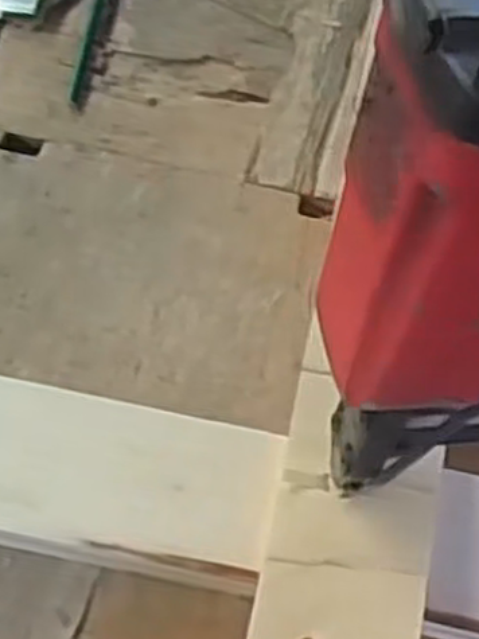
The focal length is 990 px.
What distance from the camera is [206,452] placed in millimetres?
468

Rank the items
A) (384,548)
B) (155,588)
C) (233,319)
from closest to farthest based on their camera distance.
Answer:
(384,548), (155,588), (233,319)

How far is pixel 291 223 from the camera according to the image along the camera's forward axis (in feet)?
1.849

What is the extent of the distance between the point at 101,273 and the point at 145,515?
6.01 inches

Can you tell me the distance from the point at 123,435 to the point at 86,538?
5.0cm

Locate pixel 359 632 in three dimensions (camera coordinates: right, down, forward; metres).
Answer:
(0.051, 0.132, 0.414)

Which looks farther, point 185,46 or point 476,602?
point 185,46

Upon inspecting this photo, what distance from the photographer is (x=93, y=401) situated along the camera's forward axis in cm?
47.6

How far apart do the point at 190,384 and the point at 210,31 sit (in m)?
0.231

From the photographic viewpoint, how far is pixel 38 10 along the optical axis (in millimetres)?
604

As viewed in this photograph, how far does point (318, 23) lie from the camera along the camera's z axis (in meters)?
0.612

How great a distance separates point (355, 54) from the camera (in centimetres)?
60.5

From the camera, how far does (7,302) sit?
0.545 meters

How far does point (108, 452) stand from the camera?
1.533 feet

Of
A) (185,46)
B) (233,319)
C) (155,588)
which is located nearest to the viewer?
(155,588)

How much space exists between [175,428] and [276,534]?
0.074m

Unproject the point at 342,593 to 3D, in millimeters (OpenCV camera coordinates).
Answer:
(44, 117, 421)

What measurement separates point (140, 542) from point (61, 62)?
307 millimetres

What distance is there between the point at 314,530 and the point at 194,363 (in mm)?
132

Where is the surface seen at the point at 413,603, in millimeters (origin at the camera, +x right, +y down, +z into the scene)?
(74, 120, 417)

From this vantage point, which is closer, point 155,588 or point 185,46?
point 155,588

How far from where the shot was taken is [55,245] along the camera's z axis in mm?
556

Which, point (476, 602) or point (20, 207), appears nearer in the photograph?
point (476, 602)
